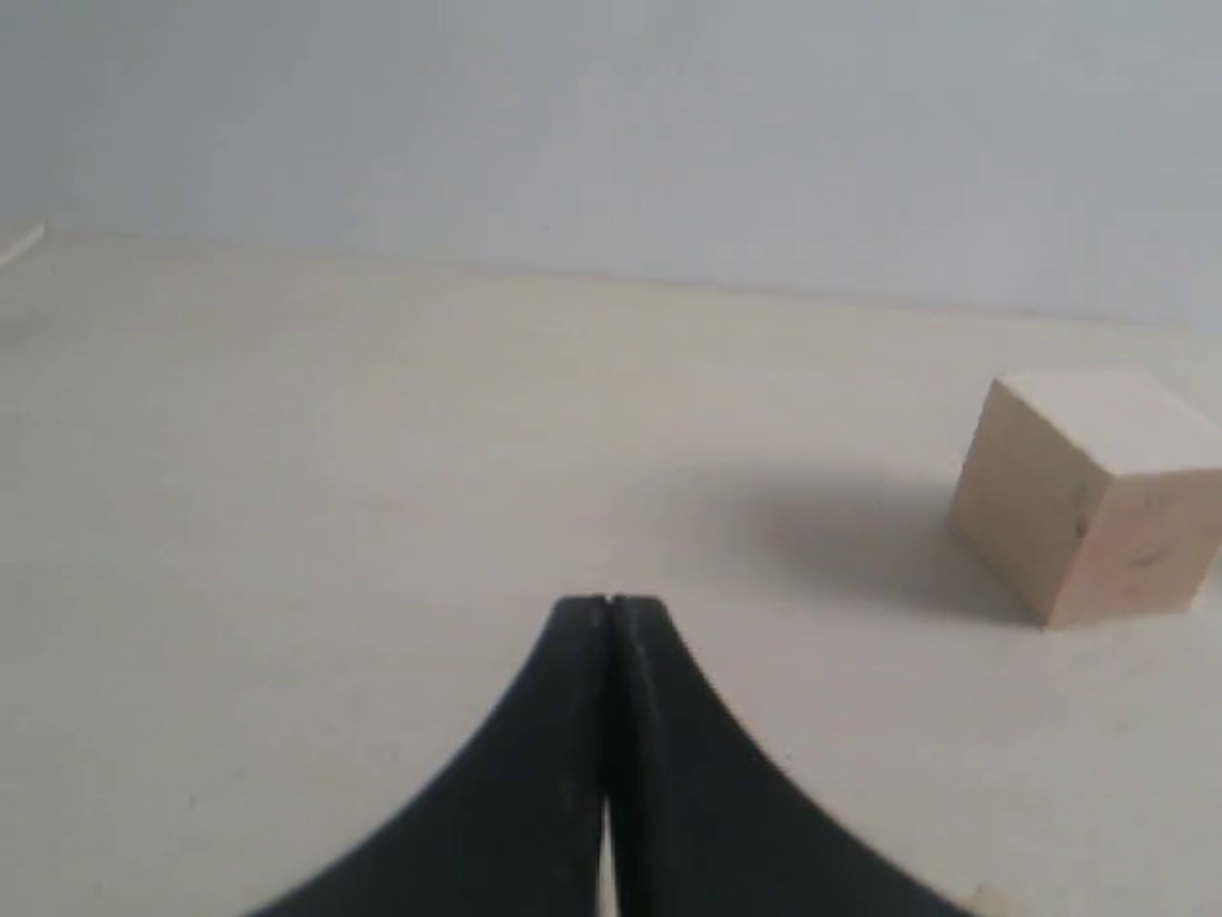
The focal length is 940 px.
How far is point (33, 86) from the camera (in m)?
0.61
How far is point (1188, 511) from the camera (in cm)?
39.6
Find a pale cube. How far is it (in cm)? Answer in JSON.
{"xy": [1093, 495], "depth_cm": 38.1}
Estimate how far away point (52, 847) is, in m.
0.29
